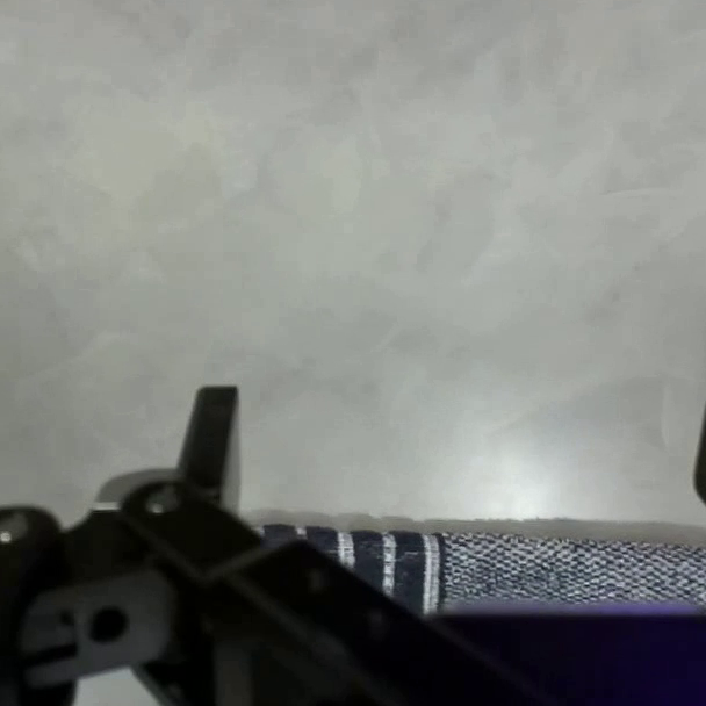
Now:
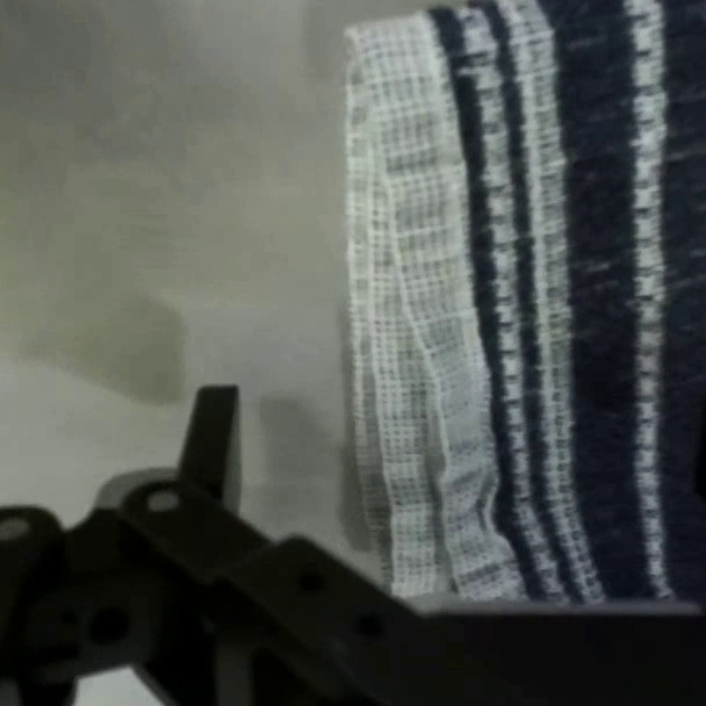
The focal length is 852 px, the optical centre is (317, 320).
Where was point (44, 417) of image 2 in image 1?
hidden
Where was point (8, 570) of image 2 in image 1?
on the gripper
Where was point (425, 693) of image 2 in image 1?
on the gripper
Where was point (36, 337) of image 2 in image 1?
hidden
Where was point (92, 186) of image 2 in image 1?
hidden
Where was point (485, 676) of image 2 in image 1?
on the gripper
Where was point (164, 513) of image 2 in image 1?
on the gripper
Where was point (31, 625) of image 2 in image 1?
on the gripper
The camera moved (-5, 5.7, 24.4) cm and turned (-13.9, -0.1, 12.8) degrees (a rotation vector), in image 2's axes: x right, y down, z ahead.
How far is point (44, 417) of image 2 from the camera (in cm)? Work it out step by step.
Match in image 1: hidden, so can't triangulate
Depth by eye ~ 16.8 cm
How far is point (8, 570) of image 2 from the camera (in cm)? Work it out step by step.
Match in image 1: it moves with the camera, so can't triangulate
Depth by eye ~ 9.9 cm
